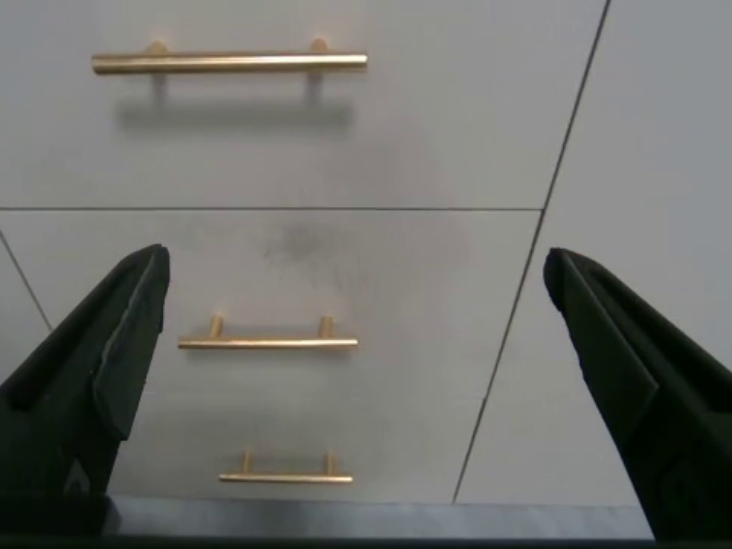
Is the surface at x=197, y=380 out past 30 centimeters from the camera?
yes
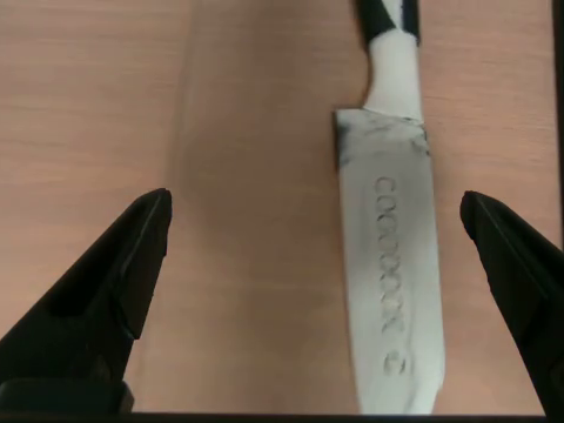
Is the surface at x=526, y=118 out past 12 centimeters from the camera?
yes
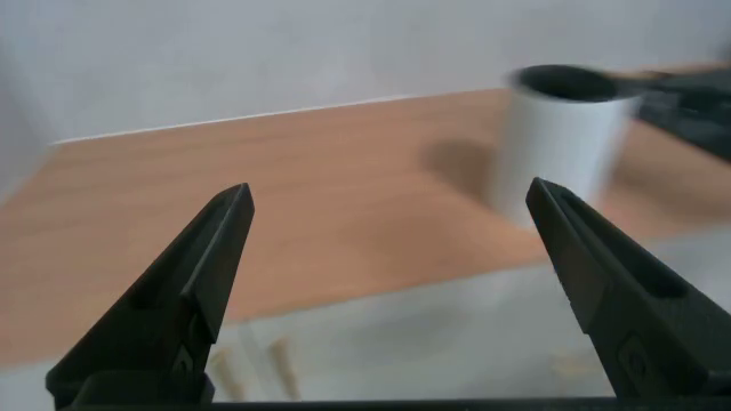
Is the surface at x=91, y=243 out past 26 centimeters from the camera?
yes
